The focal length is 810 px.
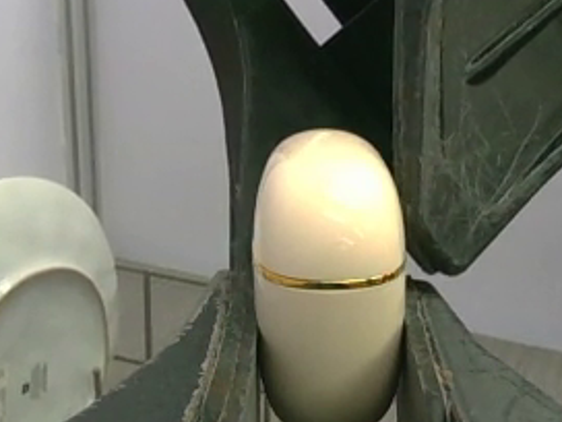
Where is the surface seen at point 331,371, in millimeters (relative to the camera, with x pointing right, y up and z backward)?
(7, -22, -114)

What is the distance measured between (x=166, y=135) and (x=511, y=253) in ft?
1.385

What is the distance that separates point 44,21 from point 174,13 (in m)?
0.155

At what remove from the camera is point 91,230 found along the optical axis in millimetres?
490

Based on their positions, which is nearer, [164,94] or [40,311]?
[40,311]

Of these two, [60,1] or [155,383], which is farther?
[60,1]

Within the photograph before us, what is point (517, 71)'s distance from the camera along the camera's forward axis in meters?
0.148

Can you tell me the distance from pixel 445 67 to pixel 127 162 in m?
0.896

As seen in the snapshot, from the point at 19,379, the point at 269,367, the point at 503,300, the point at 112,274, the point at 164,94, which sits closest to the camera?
the point at 269,367

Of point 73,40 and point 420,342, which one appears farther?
point 73,40

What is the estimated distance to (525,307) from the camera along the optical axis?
0.835 m

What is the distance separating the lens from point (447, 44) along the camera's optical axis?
0.142 metres

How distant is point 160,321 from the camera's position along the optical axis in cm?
84.2

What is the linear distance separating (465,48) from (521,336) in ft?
2.470

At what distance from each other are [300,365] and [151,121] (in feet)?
2.903

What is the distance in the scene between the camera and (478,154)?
0.452 ft

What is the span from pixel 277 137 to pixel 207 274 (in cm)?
80.1

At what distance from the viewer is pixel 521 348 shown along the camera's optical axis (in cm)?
78.2

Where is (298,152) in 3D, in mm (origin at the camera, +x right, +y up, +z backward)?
(3, 9, -121)

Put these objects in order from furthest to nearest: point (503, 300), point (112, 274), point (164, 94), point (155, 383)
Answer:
point (164, 94)
point (503, 300)
point (112, 274)
point (155, 383)

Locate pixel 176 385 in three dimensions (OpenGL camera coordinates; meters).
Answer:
(-0.012, -0.020, -0.095)

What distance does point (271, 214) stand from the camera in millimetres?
116

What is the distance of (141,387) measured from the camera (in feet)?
0.313
